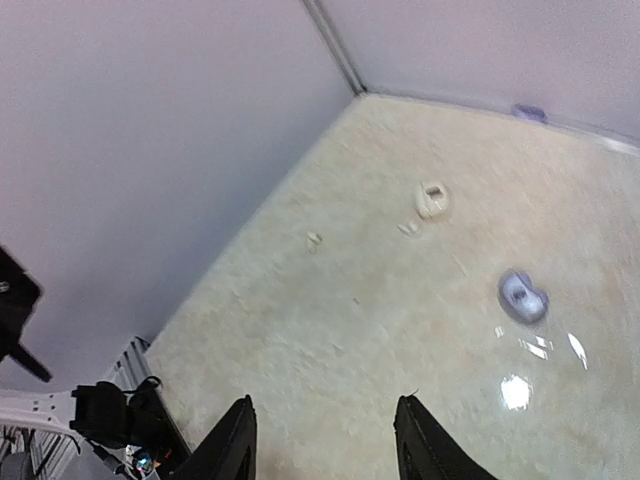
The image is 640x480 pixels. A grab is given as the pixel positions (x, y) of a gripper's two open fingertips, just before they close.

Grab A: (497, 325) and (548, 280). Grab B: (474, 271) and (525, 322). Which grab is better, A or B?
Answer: A

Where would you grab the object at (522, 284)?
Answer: [[501, 318], [543, 285]]

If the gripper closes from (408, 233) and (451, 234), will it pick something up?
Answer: No

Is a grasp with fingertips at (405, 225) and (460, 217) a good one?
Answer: No

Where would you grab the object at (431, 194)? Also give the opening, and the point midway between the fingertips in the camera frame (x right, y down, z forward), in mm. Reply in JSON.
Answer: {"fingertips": [[409, 212], [455, 196]], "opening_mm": 68, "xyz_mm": [151, -46, 446]}

